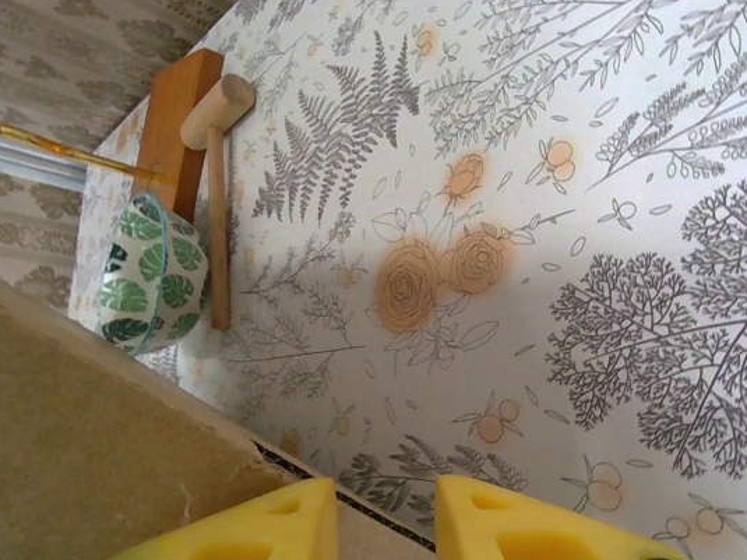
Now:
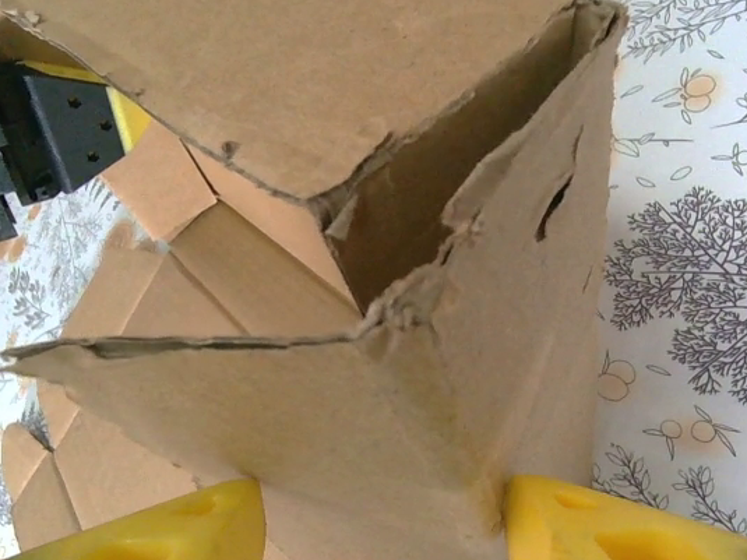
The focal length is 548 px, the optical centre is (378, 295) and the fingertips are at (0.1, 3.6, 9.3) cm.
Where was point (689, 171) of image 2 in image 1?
[583, 241]
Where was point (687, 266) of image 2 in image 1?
[621, 341]
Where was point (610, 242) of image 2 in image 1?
[542, 336]
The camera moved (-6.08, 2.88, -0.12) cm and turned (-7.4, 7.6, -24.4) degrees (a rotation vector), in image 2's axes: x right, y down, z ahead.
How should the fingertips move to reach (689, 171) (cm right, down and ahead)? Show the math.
Match in image 1: (583, 241)
Lens distortion: small
With the camera's turn undone = (583, 241) rotated by (7.4, -7.6, 24.4) degrees = (526, 247)
Disparity in x = 526 - 689 = -163 px
Pixels from centre = 526 - 378 = 148 px
Depth = (focal length · move right - pixels from centre · move ahead) / disparity = (548 · (-6.08) - 148 · (-0.12)) / (-163) = (-3331.84 - (-17.76)) / (-163) = -3314.08 / (-163) = 20.3 cm
Right of the camera ≈ 11.7 cm
Down from the camera ≈ -4.7 cm
From the fingertips = (right, down, depth) - fingertips = (11.7, -4.7, 20.3) - (0.1, 3.6, 9.3) = (11.6, -8.3, 11.0) cm
If I closed now, would that point be between the fingertips? no
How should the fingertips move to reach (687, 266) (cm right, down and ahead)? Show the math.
Match in image 1: (621, 341)
Lens distortion: small
With the camera's turn undone = (621, 341) rotated by (7.4, -7.6, 24.4) degrees = (514, 348)
Disparity in x = 514 - 687 = -173 px
Pixels from centre = 514 - 378 = 136 px
Depth = (focal length · move right - pixels from centre · move ahead) / disparity = (548 · (-6.08) - 136 · (-0.12)) / (-173) = (-3331.84 - (-16.32)) / (-173) = -3315.52 / (-173) = 19.2 cm
Right of the camera = (x - centre x) · depth / focal length = (687 - 378) · 19.2 / 548 = 10.8 cm
Down from the camera = (y - centre y) · depth / focal length = (266 - 295) · 19.2 / 548 = -1.0 cm
From the fingertips = (right, down, depth) - fingertips = (10.8, -1.0, 19.2) - (0.1, 3.6, 9.3) = (10.7, -4.6, 9.9) cm
If I closed now, would that point be between the fingertips? no
